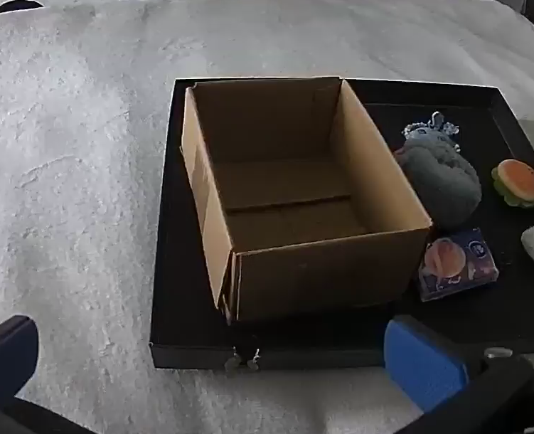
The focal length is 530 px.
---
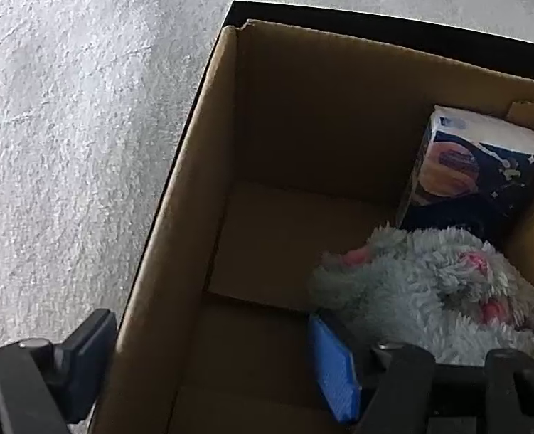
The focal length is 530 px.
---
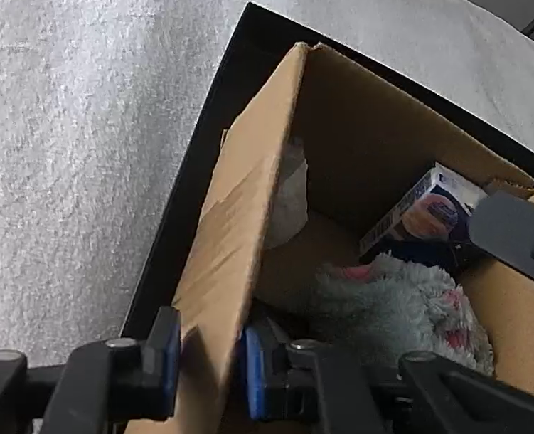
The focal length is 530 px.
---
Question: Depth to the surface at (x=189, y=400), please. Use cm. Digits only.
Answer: 13.0

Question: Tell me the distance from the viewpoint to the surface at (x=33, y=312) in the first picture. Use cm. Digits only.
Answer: 39.0

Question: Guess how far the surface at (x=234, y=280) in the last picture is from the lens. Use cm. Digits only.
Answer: 14.4

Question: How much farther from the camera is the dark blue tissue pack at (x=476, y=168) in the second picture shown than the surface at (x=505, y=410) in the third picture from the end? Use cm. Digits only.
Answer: 12.0

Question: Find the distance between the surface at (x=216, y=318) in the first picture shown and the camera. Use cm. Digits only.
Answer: 39.0

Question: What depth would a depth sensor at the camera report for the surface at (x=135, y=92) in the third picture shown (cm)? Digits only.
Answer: 28.8

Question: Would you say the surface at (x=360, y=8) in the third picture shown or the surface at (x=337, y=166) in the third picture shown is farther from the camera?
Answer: surface at (x=360, y=8) in the third picture shown

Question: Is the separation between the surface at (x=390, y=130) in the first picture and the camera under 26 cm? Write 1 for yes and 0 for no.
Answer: 0

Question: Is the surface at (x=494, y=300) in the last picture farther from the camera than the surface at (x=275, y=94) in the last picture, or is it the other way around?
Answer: surface at (x=494, y=300) in the last picture

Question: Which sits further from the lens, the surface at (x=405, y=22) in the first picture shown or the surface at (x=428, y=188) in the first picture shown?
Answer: surface at (x=405, y=22) in the first picture shown

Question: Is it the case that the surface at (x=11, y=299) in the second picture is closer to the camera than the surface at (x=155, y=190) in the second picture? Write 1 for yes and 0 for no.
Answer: 1

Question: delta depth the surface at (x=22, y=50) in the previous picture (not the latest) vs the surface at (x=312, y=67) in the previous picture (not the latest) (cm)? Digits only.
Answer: 14.0

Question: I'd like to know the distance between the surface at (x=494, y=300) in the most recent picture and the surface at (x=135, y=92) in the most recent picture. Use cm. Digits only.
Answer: 22.4

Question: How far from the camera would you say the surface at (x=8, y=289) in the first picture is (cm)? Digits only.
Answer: 40.0

